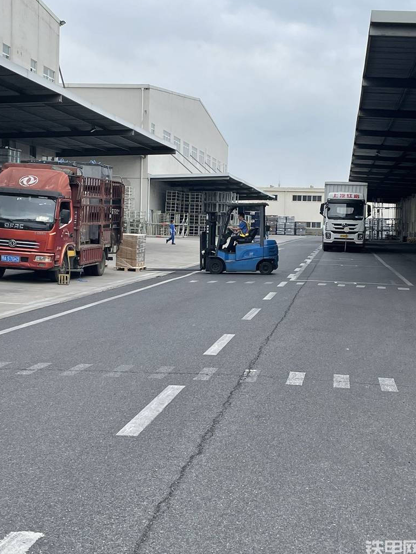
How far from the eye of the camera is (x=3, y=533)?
3.80 metres

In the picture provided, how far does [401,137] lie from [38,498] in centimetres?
3618

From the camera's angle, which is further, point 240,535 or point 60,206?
point 60,206

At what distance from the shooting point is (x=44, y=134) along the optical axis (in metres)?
35.4

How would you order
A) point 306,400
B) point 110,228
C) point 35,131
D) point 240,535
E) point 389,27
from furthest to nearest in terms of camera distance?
point 35,131
point 110,228
point 389,27
point 306,400
point 240,535

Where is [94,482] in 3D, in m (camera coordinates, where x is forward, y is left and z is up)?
(4.59, 0.72, -1.31)

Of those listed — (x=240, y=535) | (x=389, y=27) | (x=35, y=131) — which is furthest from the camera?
(x=35, y=131)

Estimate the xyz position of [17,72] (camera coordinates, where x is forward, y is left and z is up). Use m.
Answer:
(21.97, 5.81, 6.23)

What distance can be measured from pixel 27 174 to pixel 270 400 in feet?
47.6

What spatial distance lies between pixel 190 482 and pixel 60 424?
5.69 feet

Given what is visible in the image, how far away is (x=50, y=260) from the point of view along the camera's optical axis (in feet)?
60.7

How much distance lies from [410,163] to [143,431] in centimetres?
4765

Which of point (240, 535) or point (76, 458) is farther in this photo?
point (76, 458)

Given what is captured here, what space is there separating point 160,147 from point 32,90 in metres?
15.4

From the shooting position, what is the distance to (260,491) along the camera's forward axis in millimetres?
4475

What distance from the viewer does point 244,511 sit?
13.6 ft

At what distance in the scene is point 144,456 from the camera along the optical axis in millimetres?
5116

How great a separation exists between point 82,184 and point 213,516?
17230 millimetres

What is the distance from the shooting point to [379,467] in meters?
5.01

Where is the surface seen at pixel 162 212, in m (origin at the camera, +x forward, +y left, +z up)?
(62.58, 3.94, 5.57)

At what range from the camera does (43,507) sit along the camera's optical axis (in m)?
4.17

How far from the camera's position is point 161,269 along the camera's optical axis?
25.8 m

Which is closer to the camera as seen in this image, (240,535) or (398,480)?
(240,535)
